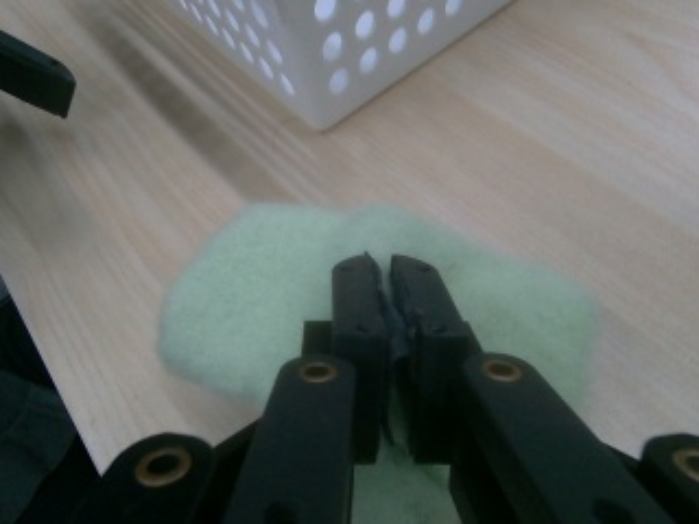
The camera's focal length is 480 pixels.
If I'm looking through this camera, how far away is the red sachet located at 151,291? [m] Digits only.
Not in frame
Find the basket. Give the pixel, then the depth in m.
354,42, 0.173 m
